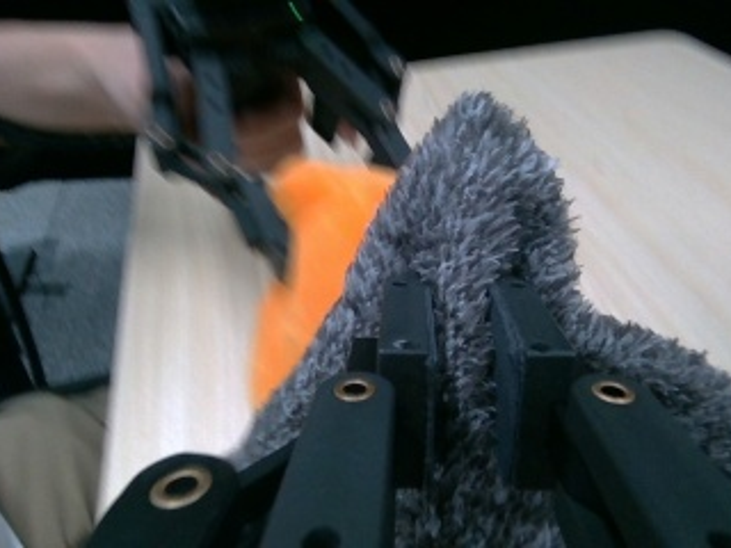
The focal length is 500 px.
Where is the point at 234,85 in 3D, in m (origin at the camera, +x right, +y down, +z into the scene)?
(-0.053, -0.076, 0.205)

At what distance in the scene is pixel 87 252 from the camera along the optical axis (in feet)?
4.621

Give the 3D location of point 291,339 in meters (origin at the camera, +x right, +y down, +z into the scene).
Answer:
(-0.020, 0.017, 0.135)

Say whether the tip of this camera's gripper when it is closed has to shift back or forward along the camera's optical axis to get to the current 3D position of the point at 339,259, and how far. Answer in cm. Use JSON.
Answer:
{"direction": "forward", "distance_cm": 2.5}

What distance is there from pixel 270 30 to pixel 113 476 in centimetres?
19.6

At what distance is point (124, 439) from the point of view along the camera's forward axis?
0.234 meters

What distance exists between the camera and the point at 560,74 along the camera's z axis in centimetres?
49.9

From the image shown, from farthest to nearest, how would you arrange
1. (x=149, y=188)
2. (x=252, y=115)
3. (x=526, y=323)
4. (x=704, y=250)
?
(x=149, y=188)
(x=704, y=250)
(x=252, y=115)
(x=526, y=323)

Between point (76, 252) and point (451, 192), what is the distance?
5.082 feet

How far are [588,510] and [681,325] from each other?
24.7 cm

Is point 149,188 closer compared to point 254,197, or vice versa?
point 254,197

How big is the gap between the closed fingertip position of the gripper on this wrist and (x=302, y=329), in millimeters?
42

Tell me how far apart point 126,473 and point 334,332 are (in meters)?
0.177

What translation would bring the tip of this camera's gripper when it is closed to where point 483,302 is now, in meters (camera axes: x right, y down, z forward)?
(0.003, -0.004, -0.026)

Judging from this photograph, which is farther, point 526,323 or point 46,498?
point 46,498

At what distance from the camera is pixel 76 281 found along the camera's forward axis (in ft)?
4.354

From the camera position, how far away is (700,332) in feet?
0.836

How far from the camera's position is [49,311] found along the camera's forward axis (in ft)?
4.126

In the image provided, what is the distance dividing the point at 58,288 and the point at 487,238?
1465 millimetres

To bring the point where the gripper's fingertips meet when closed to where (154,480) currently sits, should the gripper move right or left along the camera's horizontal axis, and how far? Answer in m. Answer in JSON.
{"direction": "left", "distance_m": 0.042}

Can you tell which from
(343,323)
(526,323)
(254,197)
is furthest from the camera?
(254,197)

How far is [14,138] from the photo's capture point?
294mm

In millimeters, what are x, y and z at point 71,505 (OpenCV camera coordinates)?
(-171, 136, 301)

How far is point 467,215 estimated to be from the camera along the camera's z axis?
3.28 inches

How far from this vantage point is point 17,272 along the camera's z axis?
133.7cm

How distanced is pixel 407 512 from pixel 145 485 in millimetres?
44

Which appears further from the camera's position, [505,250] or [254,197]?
[254,197]
